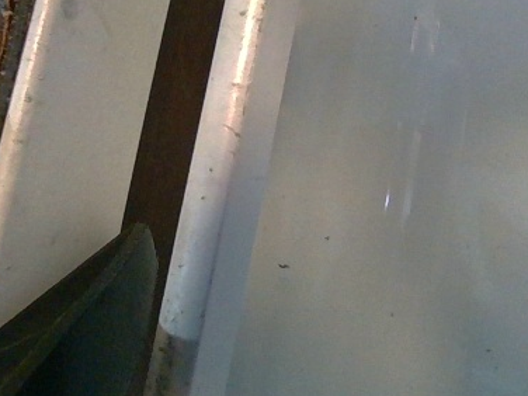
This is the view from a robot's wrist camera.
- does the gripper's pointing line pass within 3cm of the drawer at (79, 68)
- no
